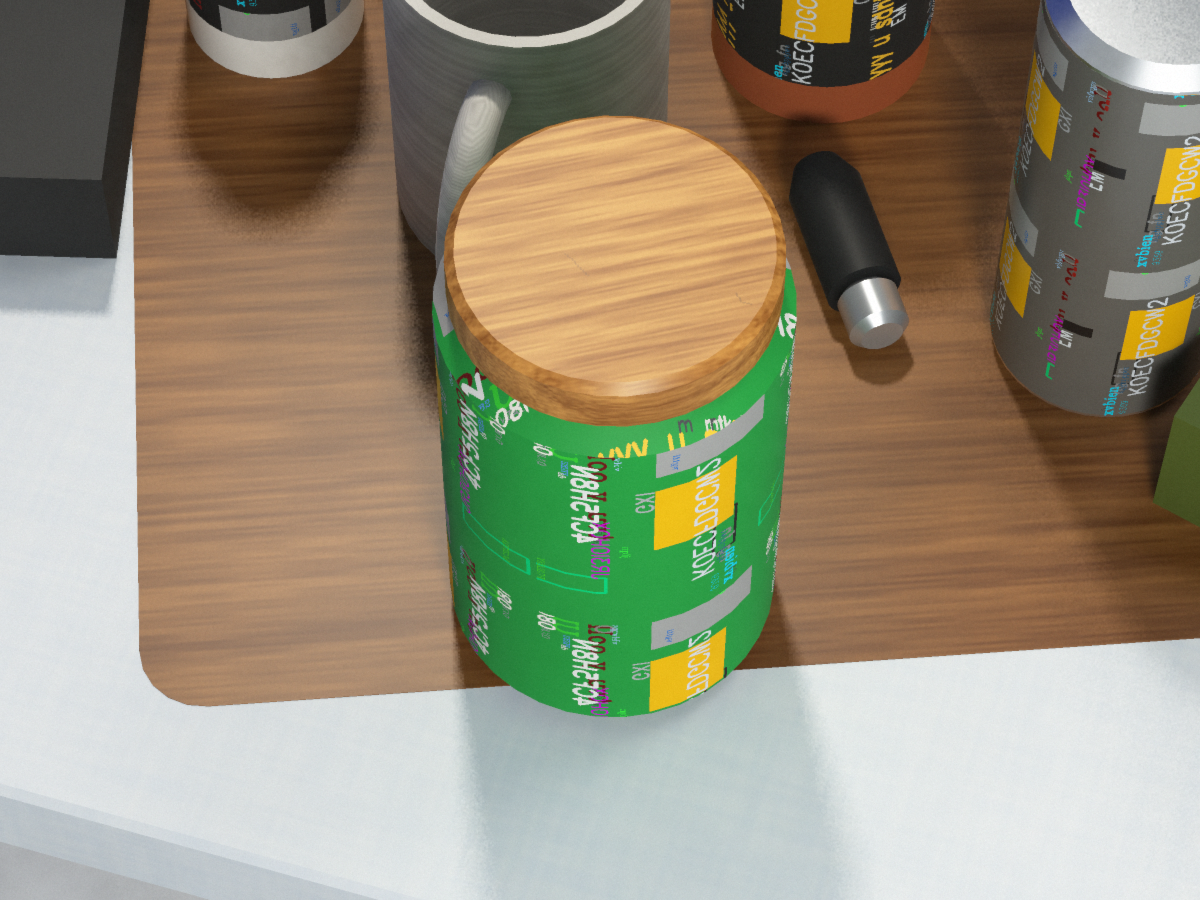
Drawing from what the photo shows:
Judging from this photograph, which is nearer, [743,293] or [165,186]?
[743,293]

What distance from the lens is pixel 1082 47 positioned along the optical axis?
76.8 centimetres

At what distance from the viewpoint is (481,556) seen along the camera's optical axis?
0.791 metres

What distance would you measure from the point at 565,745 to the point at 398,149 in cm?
15.5

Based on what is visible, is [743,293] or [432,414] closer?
[743,293]

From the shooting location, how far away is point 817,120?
0.920m

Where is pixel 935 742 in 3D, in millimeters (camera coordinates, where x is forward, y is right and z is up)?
(829, 76, -66)

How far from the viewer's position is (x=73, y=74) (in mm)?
888

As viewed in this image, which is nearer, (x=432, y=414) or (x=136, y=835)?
(x=136, y=835)

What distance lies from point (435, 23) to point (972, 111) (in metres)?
0.168

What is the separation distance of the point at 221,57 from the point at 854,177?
0.165 m

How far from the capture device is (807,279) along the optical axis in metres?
0.896

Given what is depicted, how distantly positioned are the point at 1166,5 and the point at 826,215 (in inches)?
5.36

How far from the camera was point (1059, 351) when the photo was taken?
853 millimetres

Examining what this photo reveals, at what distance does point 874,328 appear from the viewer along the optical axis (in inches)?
34.34

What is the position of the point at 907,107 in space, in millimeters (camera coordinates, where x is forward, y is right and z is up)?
(924, 78, 86)

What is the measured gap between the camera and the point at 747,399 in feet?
2.419

